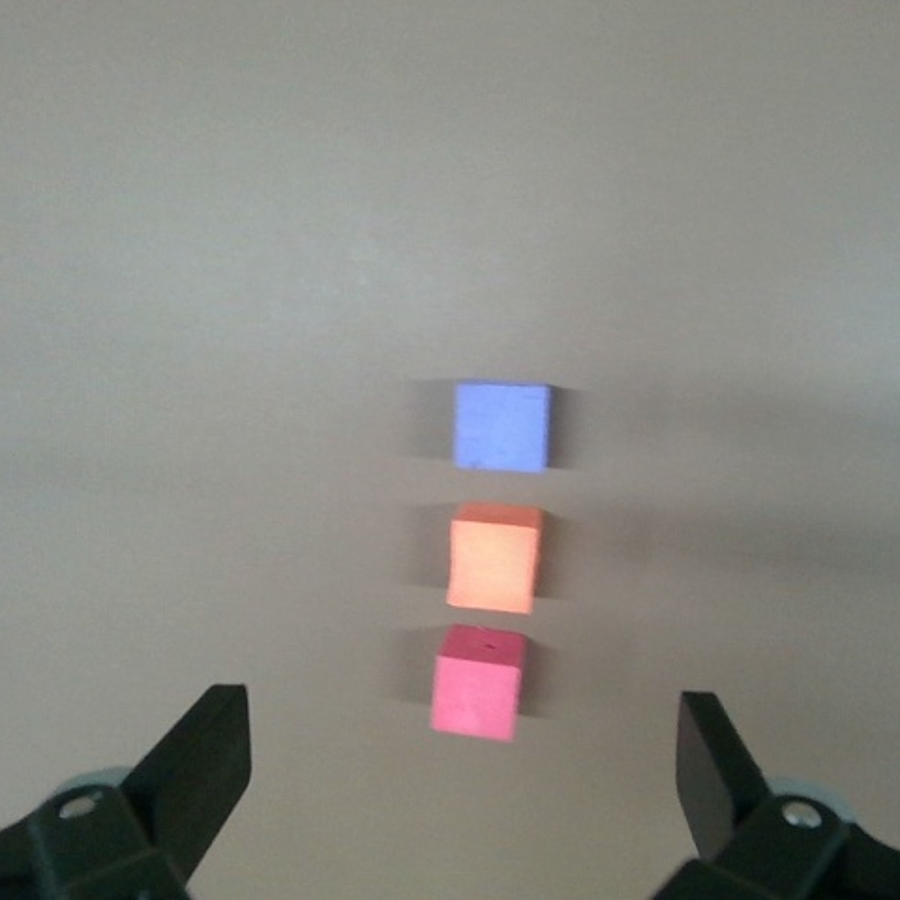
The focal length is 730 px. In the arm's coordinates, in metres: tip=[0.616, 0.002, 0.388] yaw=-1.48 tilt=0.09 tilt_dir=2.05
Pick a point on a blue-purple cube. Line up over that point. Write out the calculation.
Blue-purple cube: at (501, 420)
Spot straight below the gripper: (541, 475)
Offset right in the picture ~ -0.024 m
Offset up in the picture ~ 0.046 m
Picture right, in the arm's axes = (cos(yaw), sin(yaw)) = (cos(-1.48), sin(-1.48)) = (0.091, -0.996)
Picture up, in the arm's axes = (-sin(yaw), cos(yaw)) = (0.996, 0.091)
Move = offset right * picture right + offset up * picture up = -0.024 * (0.091, -0.996) + 0.046 * (0.996, 0.091) = (0.044, 0.028) m
New position = tip + move = (0.616, 0.002) + (0.044, 0.028) = (0.660, 0.030) m
Distance to move = sqrt(0.044**2 + 0.028**2) = 0.052 m
Lined up to begin with (within 0.02 m)? 0.052 >= 0.02, so no
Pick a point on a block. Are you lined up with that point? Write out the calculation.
Block: at (480, 660)
Spot straight below the gripper: (541, 475)
Offset right in the picture ~ -0.043 m
Offset up in the picture ~ -0.129 m
Picture right, in the arm's axes = (cos(yaw), sin(yaw)) = (cos(-1.48), sin(-1.48)) = (0.091, -0.996)
Picture up, in the arm's axes = (-sin(yaw), cos(yaw)) = (0.996, 0.091)
Move = offset right * picture right + offset up * picture up = -0.043 * (0.091, -0.996) + (-0.129) * (0.996, 0.091) = (-0.132, 0.031) m
New position = tip + move = (0.616, 0.002) + (-0.132, 0.031) = (0.484, 0.033) m
Distance to move = sqrt((-0.132)**2 + 0.031**2) = 0.136 m
Lined up (within 0.02 m)? 0.136 >= 0.02, so no
